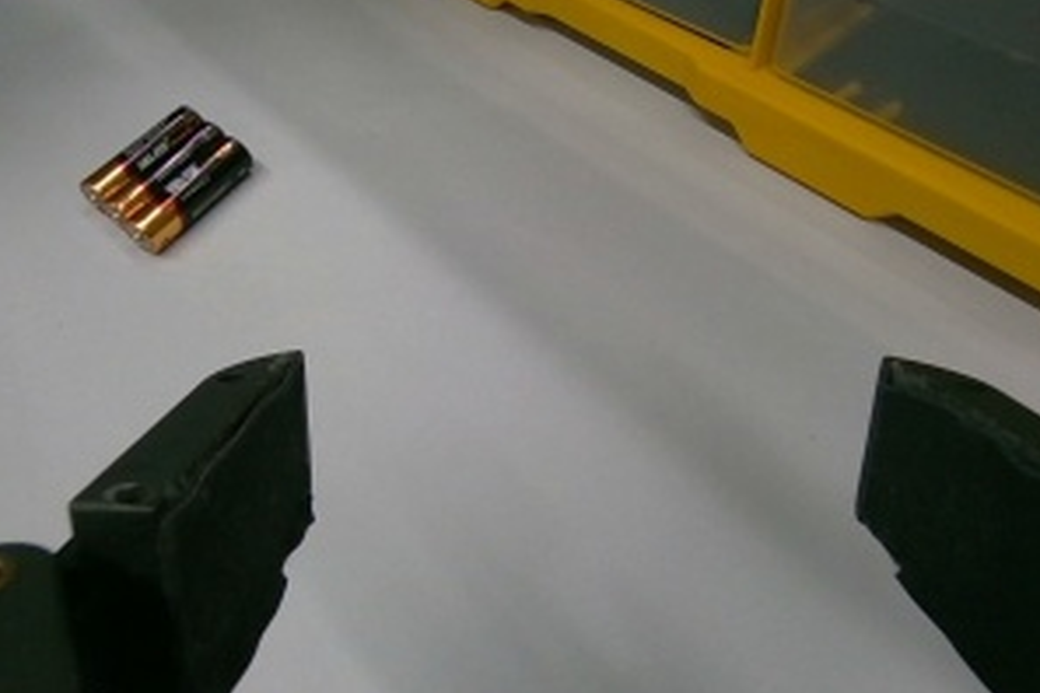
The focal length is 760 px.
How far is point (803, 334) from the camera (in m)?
0.22
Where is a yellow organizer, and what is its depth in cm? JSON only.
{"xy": [978, 68], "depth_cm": 21.0}
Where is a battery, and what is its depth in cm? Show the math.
Position in the image: (110, 183)
Opposite edges: (95, 203), (189, 109)
Span in pixels = √((189 - 95)² + (203 - 109)²) = 133 px
Actual span ≈ 4.9 cm
Distance = focal length · actual span / span in pixels = 760 · 4.9 / 133 = 28.0 cm
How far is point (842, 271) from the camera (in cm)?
23.5
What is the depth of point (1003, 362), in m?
0.21
